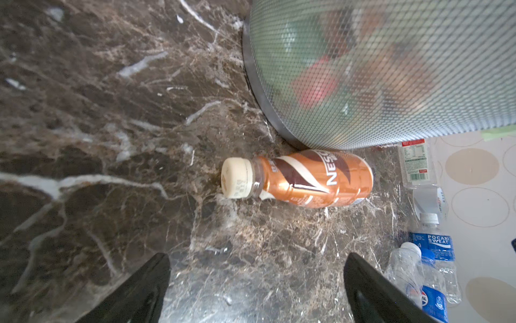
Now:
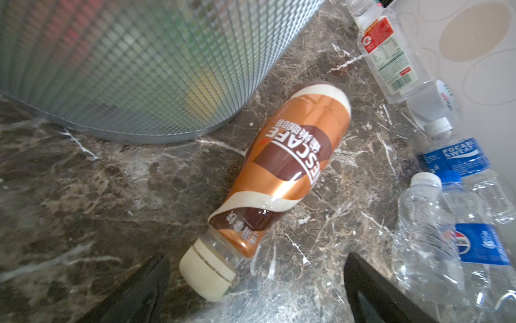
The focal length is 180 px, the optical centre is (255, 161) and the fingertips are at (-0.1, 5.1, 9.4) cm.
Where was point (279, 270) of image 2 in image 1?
[326, 251]
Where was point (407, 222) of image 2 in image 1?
[392, 270]
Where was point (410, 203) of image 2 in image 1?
[397, 259]
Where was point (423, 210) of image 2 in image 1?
[404, 267]
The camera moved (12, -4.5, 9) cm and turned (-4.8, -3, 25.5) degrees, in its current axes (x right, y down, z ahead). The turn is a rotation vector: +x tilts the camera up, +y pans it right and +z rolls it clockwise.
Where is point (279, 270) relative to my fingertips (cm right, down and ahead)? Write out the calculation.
Match in image 1: (326, 251)
Lens distortion: small
Corrected for the turn = (326, 251) rotated by (4.8, 3, -25.5) degrees = (363, 195)
Disparity in x = 363 - 279 = 84 px
Pixels from centre = 363 - 255 = 108 px
Depth = (focal length · move right - pixels from centre · move ahead) / disparity = (180 · 12 - 108 · 9) / 84 = (2160 - 972) / 84 = 1188 / 84 = 14.1 cm
Right of the camera ≈ 1.8 cm
Down from the camera ≈ 7.9 cm
From the fingertips = (right, down, depth) - fingertips = (1.8, 7.9, 14.1) - (-0.1, 5.1, 9.4) = (1.9, 2.8, 4.7) cm
Between the fingers? no
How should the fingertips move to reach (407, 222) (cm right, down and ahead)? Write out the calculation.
Match in image 1: (392, 270)
Lens distortion: small, but non-square pixels can throw off triangulation
Depth ≈ 22.7 cm
Right of the camera ≈ 19.1 cm
Down from the camera ≈ 7.1 cm
From the fingertips = (right, down, depth) - fingertips = (19.1, 7.1, 22.7) - (-0.1, 5.1, 9.4) = (19.2, 2.0, 13.3) cm
Between the fingers? no
